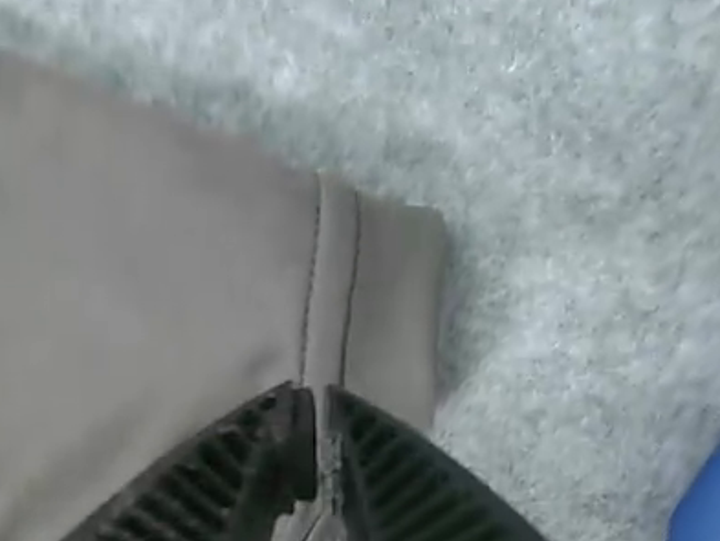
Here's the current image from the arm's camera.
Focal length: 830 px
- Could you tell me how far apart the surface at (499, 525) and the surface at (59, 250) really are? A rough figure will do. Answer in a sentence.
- It comes to 120 millimeters.
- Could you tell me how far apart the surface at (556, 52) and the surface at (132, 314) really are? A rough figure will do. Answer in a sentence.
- It comes to 104 millimeters.
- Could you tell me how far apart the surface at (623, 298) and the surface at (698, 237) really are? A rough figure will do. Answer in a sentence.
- It comes to 20 millimeters.
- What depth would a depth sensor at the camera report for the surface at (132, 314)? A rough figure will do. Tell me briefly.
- 183 millimeters.
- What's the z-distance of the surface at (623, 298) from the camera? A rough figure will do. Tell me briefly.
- About 180 millimeters.
